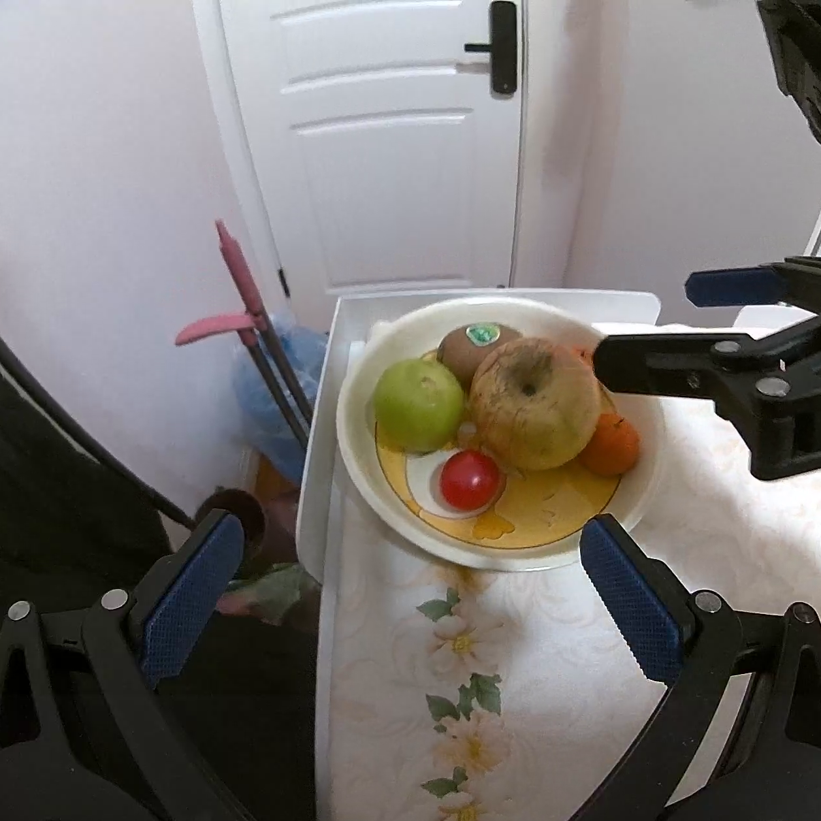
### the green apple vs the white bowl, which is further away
The more distant is the white bowl.

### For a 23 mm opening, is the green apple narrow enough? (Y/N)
N

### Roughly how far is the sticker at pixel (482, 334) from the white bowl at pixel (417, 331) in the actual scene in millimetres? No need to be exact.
Looks like 51 mm.

